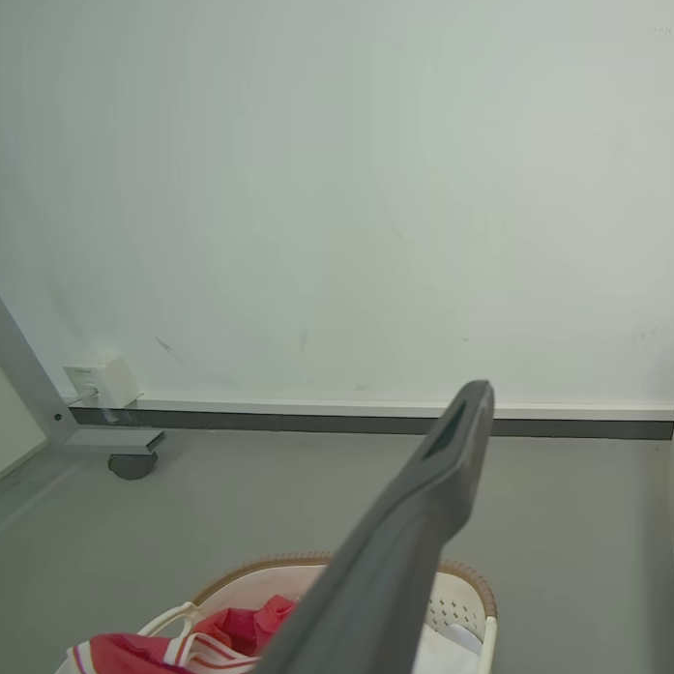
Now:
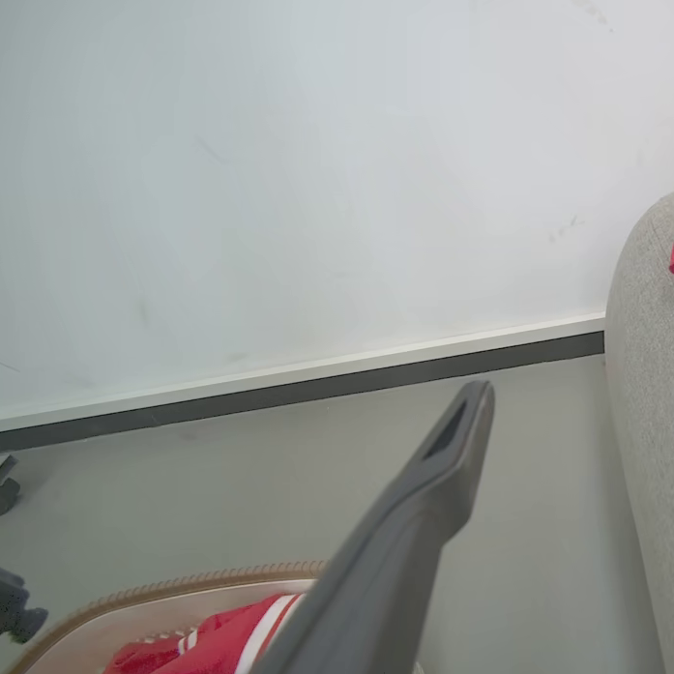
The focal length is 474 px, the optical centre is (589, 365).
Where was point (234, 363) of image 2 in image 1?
[358, 392]
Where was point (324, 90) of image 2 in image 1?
[494, 211]
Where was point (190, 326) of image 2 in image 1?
[336, 357]
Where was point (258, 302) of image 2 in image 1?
[395, 349]
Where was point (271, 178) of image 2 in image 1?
[436, 263]
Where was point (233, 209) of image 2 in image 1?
[401, 279]
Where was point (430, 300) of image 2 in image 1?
[528, 371]
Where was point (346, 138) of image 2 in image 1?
[500, 245]
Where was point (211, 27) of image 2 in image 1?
[428, 157]
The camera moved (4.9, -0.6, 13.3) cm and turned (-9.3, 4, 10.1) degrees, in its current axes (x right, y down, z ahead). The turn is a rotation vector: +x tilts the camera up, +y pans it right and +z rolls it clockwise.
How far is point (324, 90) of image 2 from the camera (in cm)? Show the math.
In image 1: (494, 211)
Lens distortion: too large to triangulate
Estimated depth ≈ 47.2 cm
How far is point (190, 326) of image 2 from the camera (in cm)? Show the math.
In image 1: (336, 357)
Lens distortion: too large to triangulate
Estimated depth ≈ 61.9 cm
